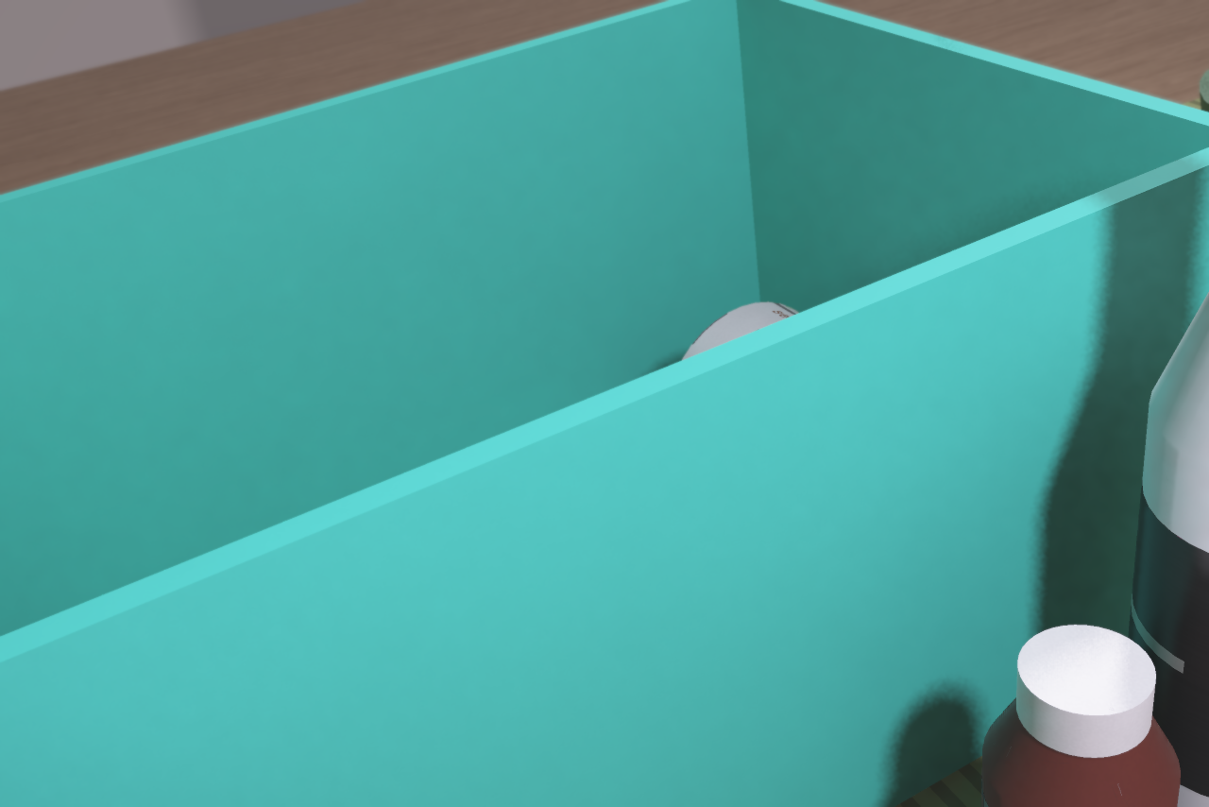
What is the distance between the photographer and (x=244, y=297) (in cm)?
51.4

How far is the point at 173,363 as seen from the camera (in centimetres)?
51.1

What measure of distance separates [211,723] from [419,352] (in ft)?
0.972

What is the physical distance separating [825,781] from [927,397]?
0.118m

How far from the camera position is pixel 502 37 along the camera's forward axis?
416.4cm

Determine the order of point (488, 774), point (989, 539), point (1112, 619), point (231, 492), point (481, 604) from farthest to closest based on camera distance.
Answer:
point (231, 492)
point (1112, 619)
point (989, 539)
point (488, 774)
point (481, 604)

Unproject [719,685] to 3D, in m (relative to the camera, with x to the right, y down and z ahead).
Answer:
(0.029, 0.071, 0.349)

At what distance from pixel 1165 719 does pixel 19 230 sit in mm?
384

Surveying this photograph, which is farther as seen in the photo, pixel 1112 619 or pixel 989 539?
pixel 1112 619

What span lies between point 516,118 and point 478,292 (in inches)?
2.84

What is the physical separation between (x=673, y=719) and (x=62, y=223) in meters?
0.276

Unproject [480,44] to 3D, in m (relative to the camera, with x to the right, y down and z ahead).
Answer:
(-0.372, -1.073, 4.127)

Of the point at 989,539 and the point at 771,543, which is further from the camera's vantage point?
the point at 989,539

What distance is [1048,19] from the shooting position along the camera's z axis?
3.648 meters

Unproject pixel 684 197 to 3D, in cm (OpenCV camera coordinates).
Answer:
(3.4, -8.9, 59.5)

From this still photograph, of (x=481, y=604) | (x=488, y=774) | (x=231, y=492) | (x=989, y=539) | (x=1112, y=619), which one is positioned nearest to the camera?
(x=481, y=604)

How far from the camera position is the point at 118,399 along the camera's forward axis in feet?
1.659

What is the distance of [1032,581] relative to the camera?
398 millimetres

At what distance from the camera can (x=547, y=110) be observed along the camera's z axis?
0.545m

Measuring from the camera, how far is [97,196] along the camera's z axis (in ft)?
1.551

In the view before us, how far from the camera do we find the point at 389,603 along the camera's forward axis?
0.942 feet

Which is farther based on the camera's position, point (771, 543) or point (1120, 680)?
point (771, 543)
